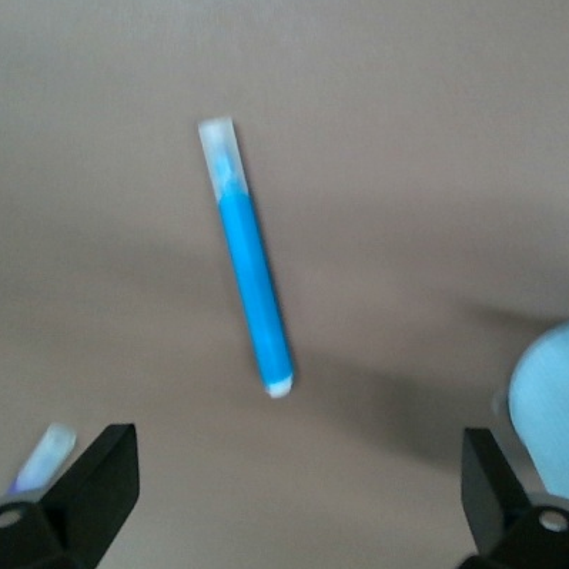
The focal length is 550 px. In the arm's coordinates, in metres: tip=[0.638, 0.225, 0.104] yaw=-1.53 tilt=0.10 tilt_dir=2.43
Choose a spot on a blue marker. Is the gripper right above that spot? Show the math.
Blue marker: at (217, 131)
Spot straight below the gripper: (333, 319)
Gap right in the picture ≈ -0.051 m
Gap up in the picture ≈ 0.091 m
Picture right, in the arm's axes = (cos(yaw), sin(yaw)) = (cos(-1.53), sin(-1.53)) = (0.041, -0.999)
Picture up, in the arm's axes = (-sin(yaw), cos(yaw)) = (0.999, 0.041)
Move = gap right × picture right + gap up × picture up = -0.051 × (0.041, -0.999) + 0.091 × (0.999, 0.041) = (0.089, 0.055) m
Target = tip + move = (0.638, 0.225) + (0.089, 0.055) = (0.727, 0.280) m
Distance to move = √(0.089² + 0.055²) = 0.105 m
Lined up (within 0.02 m)? 0.105 ≥ 0.02, so no
